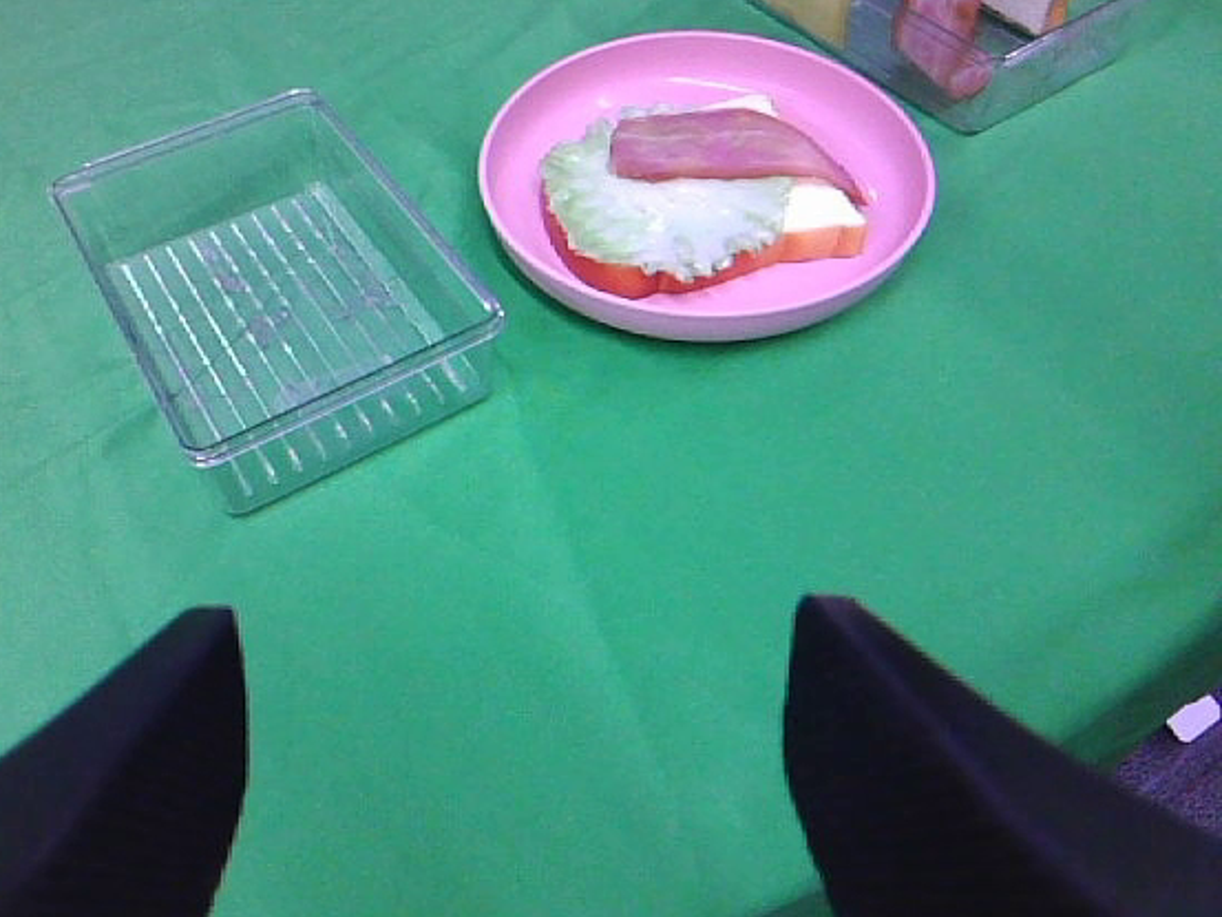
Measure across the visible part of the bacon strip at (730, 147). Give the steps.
Actual span ≈ 10.4 cm
Edges: (613, 135), (833, 159)
Span in the image = √((833 - 613)² + (159 - 135)²) = 221 px
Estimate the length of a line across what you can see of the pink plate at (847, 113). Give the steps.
Actual span ≈ 20.6 cm
Edges: (480, 185), (933, 185)
Span in the image = 933 - 480 = 453 px
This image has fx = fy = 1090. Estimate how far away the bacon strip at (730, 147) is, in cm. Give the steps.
Depth = focal length · actual span / span in the image = 1090 · 10.4 / 221 = 51.3 cm
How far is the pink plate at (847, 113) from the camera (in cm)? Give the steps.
Depth = focal length · actual span / span in the image = 1090 · 20.6 / 453 = 49.6 cm
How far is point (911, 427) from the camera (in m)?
0.446
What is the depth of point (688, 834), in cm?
34.6
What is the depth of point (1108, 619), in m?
0.389
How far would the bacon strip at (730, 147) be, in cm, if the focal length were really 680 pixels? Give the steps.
Depth = focal length · actual span / span in the image = 680 · 10.4 / 221 = 32.0 cm
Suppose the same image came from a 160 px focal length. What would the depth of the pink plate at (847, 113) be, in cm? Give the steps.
Depth = focal length · actual span / span in the image = 160 · 20.6 / 453 = 7.3 cm
